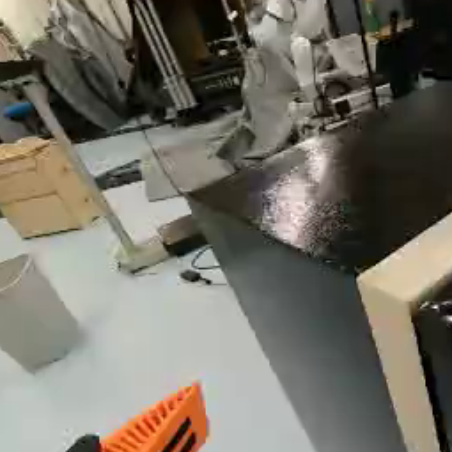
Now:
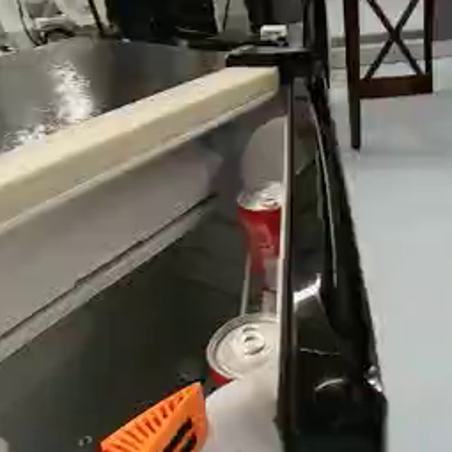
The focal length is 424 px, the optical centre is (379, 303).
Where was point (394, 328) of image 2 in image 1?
out of view
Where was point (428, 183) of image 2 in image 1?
out of view
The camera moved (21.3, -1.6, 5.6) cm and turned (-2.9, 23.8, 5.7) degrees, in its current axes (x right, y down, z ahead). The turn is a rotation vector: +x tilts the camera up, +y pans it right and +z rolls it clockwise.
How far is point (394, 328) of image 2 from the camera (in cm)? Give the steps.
Match in image 1: out of view, so can't triangulate
Estimated depth ≈ 128.1 cm
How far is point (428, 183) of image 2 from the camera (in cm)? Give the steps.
Match in image 1: out of view, so can't triangulate
Estimated depth ≈ 197.6 cm
